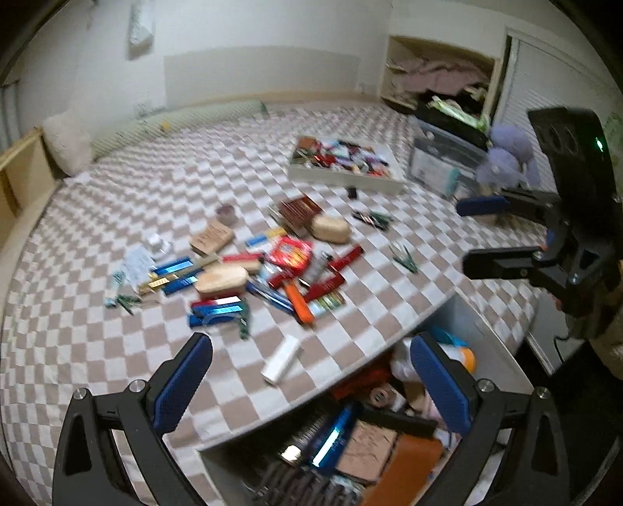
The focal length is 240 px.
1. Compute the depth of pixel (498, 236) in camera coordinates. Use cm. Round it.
52
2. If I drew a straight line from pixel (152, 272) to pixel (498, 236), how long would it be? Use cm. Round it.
84
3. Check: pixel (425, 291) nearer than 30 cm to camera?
nope
